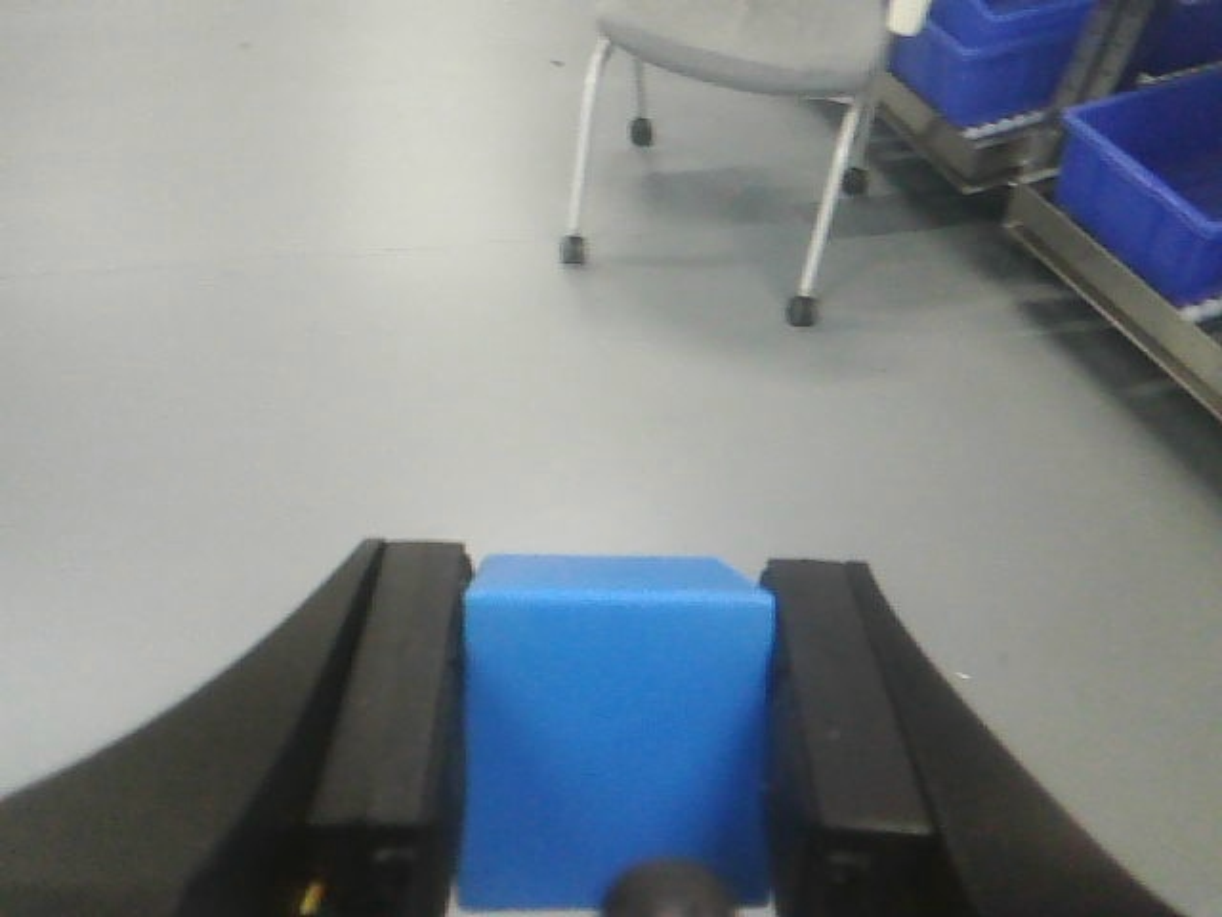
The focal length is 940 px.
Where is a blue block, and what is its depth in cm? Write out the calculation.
Position in the image: (615, 726)
Endpoints: (613, 878), (620, 557)
Apparent size = sqrt((620 - 613)^2 + (878 - 557)^2) = 321 px
Actual size: about 3.8 cm
Depth = focal length * actual size / apparent size = 940 * 3.8 / 321 = 11.1 cm
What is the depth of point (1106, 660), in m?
1.239
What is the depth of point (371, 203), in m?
1.911
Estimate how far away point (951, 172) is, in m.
1.759
